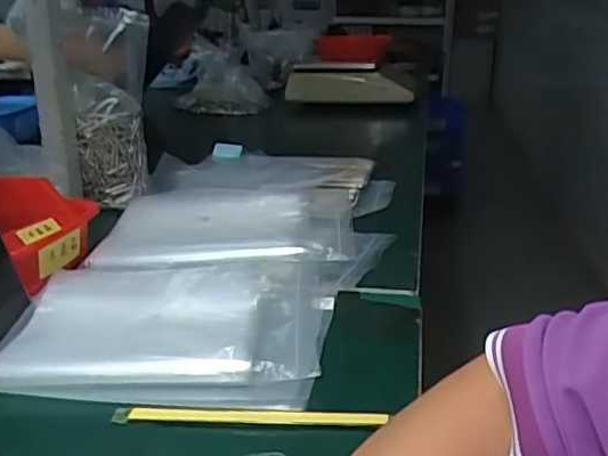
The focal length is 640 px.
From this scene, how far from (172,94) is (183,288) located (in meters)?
1.149

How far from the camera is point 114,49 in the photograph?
0.830 metres

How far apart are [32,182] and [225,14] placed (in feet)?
5.701

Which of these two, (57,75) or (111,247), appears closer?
(111,247)

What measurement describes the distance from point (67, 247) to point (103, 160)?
8.69 inches

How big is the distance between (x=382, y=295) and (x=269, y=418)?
0.673 feet

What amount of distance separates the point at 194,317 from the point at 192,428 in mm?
107

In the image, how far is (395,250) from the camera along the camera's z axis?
0.703 meters

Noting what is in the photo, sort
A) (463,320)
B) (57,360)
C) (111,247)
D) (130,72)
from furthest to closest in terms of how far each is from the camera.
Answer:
(463,320) > (130,72) > (111,247) > (57,360)

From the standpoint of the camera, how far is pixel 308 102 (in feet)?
5.074

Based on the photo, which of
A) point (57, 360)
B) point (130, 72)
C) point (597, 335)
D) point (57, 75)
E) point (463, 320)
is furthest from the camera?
point (463, 320)

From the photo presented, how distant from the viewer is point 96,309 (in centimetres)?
53.0

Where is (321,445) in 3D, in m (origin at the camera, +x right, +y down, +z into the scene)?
(0.011, 0.144, 0.422)

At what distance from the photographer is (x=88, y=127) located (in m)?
0.806

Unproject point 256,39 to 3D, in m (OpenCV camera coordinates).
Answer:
(-0.140, -0.551, 1.867)

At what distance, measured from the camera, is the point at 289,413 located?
43.0 cm

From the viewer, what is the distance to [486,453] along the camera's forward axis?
11.83 inches

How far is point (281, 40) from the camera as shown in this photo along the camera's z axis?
75.48 inches

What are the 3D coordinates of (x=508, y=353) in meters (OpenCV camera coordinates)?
(0.108, 0.067, 0.333)

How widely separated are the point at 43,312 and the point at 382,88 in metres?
1.138

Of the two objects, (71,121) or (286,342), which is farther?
(71,121)

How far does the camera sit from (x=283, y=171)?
87.0cm
